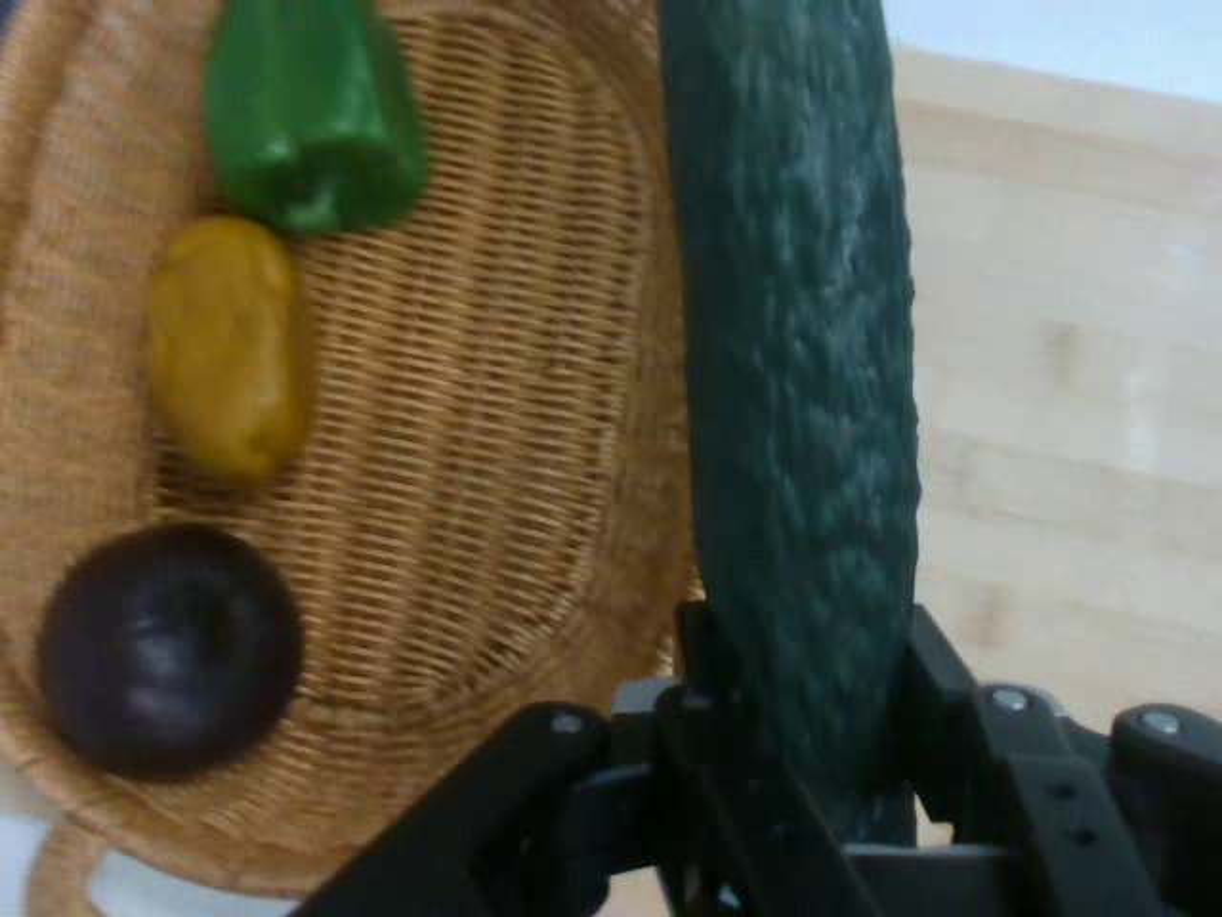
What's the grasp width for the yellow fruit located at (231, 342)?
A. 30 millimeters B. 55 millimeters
B. 55 millimeters
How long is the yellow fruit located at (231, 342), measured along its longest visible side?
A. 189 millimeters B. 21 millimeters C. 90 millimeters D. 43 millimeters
C. 90 millimeters
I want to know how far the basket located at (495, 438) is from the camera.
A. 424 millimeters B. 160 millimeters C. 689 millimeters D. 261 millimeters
A. 424 millimeters
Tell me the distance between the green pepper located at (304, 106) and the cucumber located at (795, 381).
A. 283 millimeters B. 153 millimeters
A. 283 millimeters
